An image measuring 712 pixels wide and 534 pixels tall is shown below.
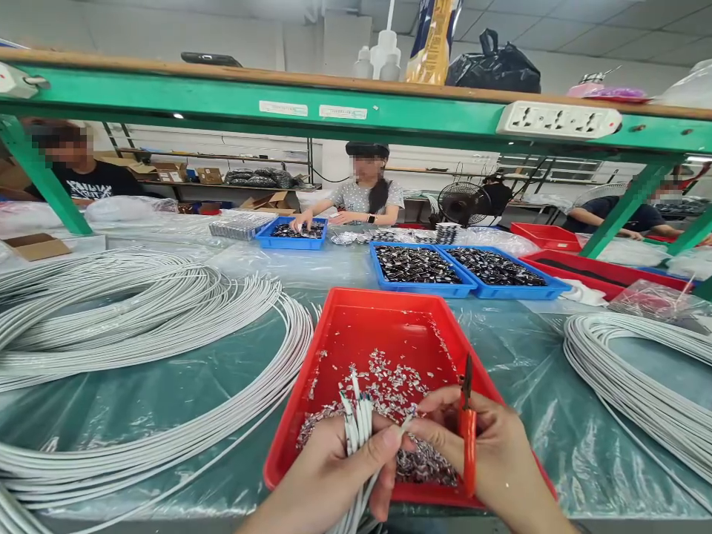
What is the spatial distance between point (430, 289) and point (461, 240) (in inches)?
21.50

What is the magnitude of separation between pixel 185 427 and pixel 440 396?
0.960 feet

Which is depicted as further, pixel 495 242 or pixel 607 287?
pixel 495 242

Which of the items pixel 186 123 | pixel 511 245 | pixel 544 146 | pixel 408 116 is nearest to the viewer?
pixel 408 116

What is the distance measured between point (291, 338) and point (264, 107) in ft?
1.65

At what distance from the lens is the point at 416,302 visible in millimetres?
524

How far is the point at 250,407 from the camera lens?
29.5 cm

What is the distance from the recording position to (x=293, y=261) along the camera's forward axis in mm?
751

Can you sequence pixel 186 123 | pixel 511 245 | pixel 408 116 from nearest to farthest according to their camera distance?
pixel 408 116, pixel 186 123, pixel 511 245

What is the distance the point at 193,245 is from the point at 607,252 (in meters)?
1.61

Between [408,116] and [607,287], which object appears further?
[607,287]

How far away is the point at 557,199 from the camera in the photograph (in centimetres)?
284.9

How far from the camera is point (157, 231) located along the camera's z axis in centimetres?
91.5

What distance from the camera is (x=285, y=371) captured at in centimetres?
34.8

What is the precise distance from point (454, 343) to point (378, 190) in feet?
3.49

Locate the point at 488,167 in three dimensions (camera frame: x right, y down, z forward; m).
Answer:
(1.661, -1.659, 2.878)

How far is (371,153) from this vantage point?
101.3cm

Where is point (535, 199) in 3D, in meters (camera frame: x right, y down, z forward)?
(2.328, -1.163, 2.970)

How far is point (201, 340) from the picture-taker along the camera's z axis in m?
0.40

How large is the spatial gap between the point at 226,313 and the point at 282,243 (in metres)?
0.44

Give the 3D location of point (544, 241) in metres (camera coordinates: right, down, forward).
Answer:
(0.883, -0.161, 1.076)

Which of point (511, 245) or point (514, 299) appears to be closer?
point (514, 299)

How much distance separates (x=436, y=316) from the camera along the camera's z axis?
508mm
